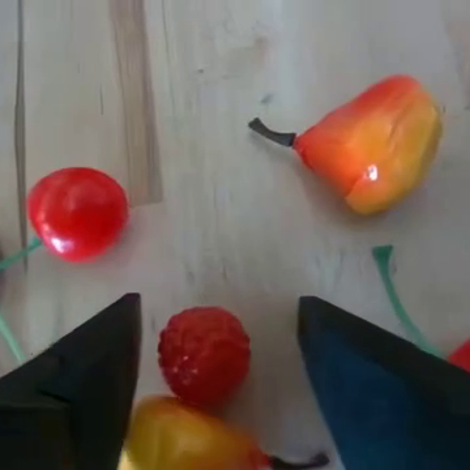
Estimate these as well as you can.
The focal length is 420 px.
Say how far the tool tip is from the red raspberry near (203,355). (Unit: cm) 1.7
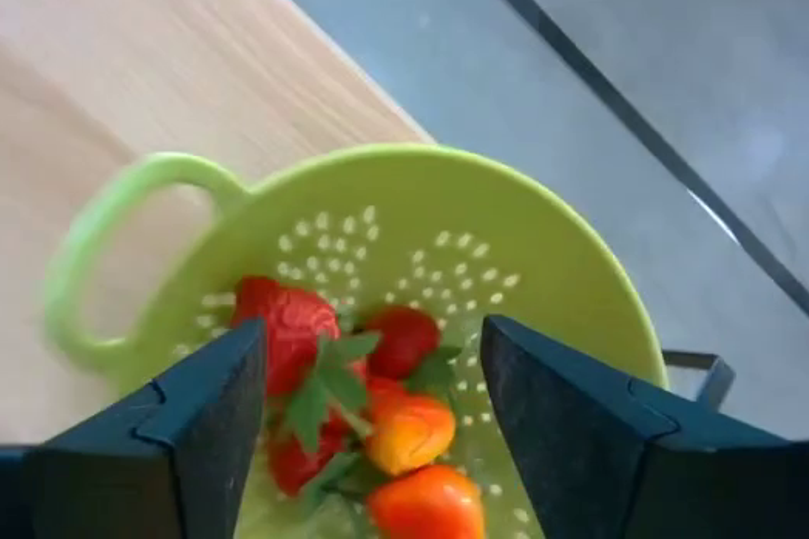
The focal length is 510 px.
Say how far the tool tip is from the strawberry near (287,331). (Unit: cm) 4.6
